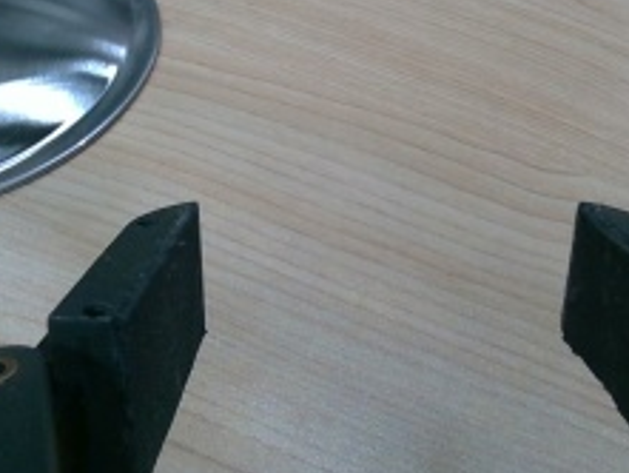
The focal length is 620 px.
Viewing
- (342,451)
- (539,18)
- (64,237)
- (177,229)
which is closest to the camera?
(177,229)

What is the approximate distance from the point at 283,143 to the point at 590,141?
0.330 ft

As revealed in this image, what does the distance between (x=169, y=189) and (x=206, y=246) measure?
2.4cm

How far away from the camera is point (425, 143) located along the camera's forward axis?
0.199 metres

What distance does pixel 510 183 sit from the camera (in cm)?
19.0

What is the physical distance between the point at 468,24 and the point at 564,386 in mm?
140

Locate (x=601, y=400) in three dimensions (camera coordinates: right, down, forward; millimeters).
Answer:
(72, 41, 154)

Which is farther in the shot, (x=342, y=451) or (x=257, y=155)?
(x=257, y=155)

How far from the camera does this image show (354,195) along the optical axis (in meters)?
0.188

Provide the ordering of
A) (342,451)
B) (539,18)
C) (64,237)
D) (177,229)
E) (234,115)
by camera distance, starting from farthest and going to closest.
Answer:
(539,18), (234,115), (64,237), (342,451), (177,229)

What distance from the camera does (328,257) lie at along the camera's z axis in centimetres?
17.6

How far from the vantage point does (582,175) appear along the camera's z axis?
0.628ft

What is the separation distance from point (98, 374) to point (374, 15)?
0.650 feet

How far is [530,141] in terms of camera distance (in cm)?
19.9

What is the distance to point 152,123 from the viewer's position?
8.03 inches

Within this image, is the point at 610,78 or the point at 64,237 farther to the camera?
the point at 610,78

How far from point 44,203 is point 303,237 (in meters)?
0.079

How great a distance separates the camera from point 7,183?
0.188 m

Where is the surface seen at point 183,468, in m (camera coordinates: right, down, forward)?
(-0.030, 0.053, 0.146)

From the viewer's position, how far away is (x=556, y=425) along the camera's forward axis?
150mm

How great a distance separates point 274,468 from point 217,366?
0.029m

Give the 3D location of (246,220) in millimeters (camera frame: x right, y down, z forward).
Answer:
(-20, -5, 183)
